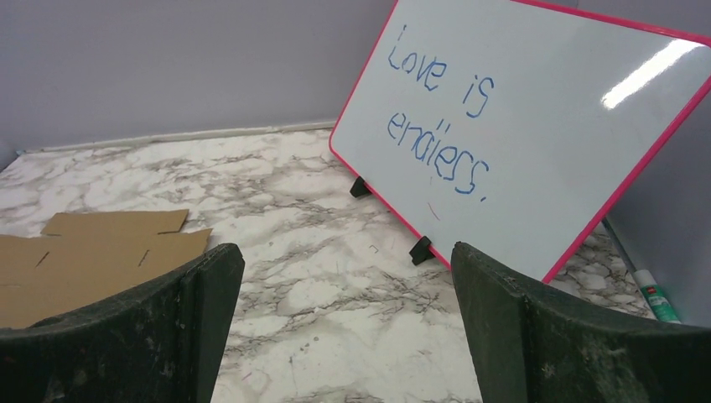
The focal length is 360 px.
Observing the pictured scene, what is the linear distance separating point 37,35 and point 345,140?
1.953ft

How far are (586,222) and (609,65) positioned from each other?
0.15 m

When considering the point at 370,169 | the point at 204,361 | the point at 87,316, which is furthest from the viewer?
the point at 370,169

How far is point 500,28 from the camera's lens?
16.62 inches

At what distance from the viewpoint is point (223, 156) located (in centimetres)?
70.1

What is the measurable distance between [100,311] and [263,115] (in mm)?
724

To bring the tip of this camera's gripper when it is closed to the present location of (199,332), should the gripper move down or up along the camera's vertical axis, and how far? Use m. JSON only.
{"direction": "down", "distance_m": 0.020}

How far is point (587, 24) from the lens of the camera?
352 millimetres

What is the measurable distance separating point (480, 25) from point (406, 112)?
140 millimetres

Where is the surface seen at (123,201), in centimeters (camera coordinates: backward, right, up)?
(-64.3, -41.7, 0.5)

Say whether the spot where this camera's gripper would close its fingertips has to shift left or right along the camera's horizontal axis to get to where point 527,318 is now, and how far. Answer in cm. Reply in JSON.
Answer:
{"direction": "right", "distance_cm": 4.4}

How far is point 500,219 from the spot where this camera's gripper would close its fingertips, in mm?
292

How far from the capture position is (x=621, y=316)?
0.07 metres

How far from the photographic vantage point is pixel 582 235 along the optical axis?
1.085ft

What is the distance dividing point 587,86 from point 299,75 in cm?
49.5

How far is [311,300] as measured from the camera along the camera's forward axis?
0.46 meters

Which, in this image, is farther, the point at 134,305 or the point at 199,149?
the point at 199,149

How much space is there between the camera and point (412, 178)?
0.49 meters

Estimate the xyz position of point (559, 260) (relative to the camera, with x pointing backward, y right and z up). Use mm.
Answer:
(-344, 192, -54)

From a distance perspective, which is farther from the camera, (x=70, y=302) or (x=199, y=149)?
(x=199, y=149)

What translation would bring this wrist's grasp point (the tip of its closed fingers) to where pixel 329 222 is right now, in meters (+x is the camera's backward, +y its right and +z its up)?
(-0.398, -0.038, -0.008)

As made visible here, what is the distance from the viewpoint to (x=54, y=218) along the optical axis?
0.63m

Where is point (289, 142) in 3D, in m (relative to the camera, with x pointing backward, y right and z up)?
(-0.707, -0.132, 0.119)

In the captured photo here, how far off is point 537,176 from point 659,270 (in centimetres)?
20.7

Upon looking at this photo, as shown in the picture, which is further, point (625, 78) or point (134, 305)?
point (625, 78)

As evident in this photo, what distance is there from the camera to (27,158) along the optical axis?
0.79 meters

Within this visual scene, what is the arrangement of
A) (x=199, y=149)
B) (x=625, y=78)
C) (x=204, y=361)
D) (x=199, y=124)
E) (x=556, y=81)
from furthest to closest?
(x=199, y=124), (x=199, y=149), (x=556, y=81), (x=625, y=78), (x=204, y=361)
